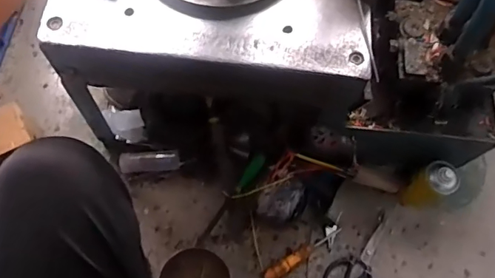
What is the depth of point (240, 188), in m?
0.952
